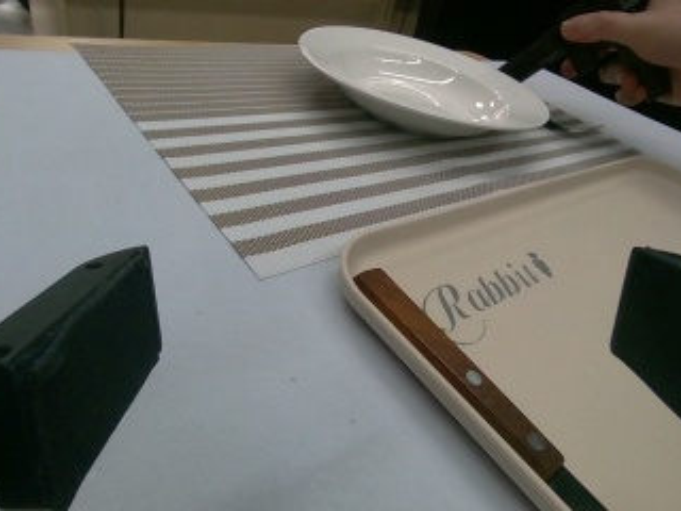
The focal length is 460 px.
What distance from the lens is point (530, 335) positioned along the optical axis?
8.16 inches

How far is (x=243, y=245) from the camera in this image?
213 millimetres

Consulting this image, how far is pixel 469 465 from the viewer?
0.497 feet

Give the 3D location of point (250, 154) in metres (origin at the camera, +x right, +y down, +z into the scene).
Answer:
(-0.055, -0.061, 0.280)

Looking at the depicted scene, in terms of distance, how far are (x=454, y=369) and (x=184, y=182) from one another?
16.5cm

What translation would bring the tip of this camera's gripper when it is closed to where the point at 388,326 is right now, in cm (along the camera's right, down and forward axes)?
(0.9, 1.9, 5.9)

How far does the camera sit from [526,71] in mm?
470

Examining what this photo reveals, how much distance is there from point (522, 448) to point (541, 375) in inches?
2.05

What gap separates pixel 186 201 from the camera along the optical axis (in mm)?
229

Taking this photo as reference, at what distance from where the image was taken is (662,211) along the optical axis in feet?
1.16

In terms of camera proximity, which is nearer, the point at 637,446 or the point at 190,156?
the point at 637,446

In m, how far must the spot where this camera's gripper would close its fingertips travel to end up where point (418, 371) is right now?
0.06

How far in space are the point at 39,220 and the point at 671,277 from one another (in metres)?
0.22

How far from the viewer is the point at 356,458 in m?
0.14

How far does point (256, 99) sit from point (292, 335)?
23.1cm

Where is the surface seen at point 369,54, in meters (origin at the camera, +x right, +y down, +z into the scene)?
(0.027, -0.189, 0.433)

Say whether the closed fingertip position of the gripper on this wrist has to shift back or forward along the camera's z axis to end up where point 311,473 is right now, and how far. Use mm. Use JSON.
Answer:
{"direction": "forward", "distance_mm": 24}

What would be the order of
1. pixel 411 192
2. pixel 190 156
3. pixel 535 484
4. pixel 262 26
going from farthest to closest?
1. pixel 262 26
2. pixel 411 192
3. pixel 190 156
4. pixel 535 484

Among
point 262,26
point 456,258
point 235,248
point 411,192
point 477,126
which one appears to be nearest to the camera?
point 235,248

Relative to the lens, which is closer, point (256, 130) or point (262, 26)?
point (256, 130)

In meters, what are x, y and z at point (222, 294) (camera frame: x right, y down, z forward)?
(-0.048, 0.016, 0.186)

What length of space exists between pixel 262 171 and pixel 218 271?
9.2cm

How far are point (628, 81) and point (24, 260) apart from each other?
487 millimetres

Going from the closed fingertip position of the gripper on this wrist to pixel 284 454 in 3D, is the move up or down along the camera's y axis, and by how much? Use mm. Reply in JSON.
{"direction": "down", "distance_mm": 53}

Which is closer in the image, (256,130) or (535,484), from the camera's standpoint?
(535,484)

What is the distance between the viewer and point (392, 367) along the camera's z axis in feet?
0.58

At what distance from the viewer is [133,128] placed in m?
0.27
